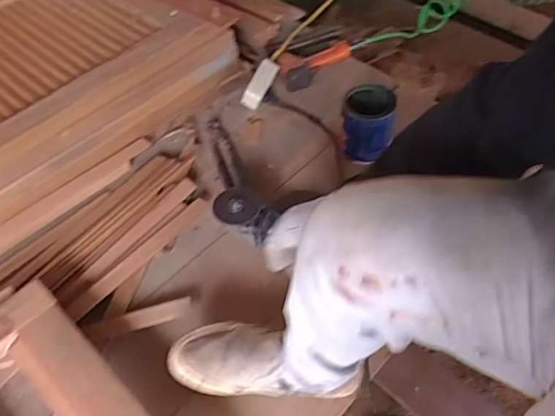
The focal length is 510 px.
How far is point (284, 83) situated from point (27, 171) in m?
0.59

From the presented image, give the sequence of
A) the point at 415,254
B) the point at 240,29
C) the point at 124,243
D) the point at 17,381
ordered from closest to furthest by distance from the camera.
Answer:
the point at 415,254 → the point at 17,381 → the point at 124,243 → the point at 240,29

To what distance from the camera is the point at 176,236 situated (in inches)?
37.85

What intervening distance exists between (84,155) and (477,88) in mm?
783

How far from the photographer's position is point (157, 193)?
1029mm

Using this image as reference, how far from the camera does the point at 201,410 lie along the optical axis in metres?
0.82

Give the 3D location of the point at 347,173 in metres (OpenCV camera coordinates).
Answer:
(0.151, -0.073, 1.089)

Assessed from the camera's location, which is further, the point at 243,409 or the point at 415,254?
the point at 243,409

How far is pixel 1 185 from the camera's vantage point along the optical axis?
0.93m

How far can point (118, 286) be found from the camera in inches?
34.89

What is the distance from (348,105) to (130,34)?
0.50m

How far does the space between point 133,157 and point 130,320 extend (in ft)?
1.24

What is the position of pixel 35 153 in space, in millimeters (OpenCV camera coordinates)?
(-440, -98, 944)

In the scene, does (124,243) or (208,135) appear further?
(208,135)

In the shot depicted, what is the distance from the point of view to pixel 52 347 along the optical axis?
2.512 feet

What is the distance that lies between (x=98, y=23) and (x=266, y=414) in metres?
0.90

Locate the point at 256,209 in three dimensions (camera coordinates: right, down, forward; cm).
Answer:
(-3.6, 0.3, 89.1)

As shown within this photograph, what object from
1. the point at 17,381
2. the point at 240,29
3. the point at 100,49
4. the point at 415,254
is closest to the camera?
the point at 415,254

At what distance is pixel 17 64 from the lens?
1.06 meters

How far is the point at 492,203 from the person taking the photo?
391 millimetres

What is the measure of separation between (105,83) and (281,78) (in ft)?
1.31

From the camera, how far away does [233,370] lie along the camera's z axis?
2.336ft

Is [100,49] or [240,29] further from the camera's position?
[240,29]
